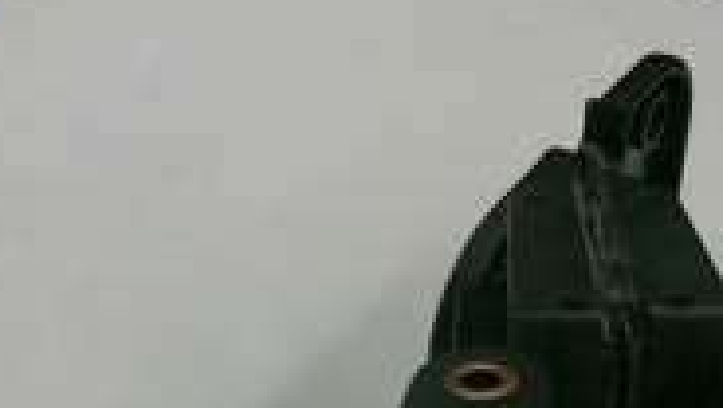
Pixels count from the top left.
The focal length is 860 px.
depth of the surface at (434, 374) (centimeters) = 8
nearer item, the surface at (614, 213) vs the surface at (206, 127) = surface at (614, 213)
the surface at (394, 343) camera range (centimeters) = 28
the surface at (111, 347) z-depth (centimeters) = 27
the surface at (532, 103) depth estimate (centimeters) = 38
